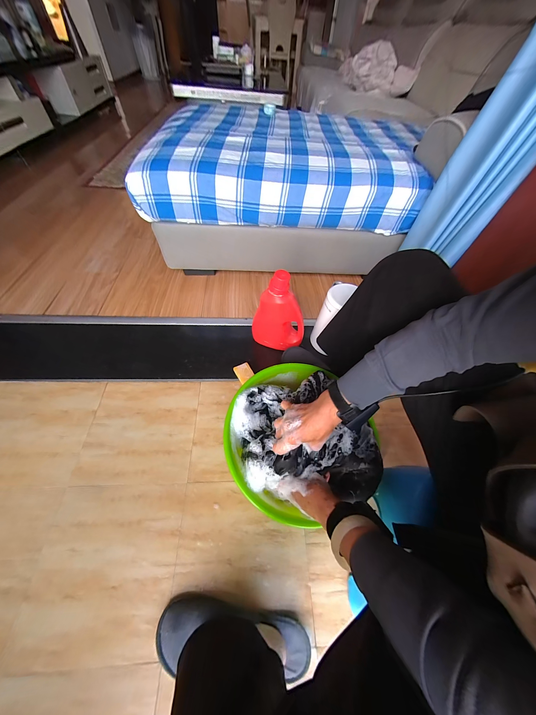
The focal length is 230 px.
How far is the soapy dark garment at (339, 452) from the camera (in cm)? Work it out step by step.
Edge pixels: (231, 433), (373, 433)
Real span ≈ 32.2 cm
Apparent span = 373 - 231 = 142 px
Depth = focal length · real span / apparent span = 230 · 32.2 / 142 = 52.2 cm
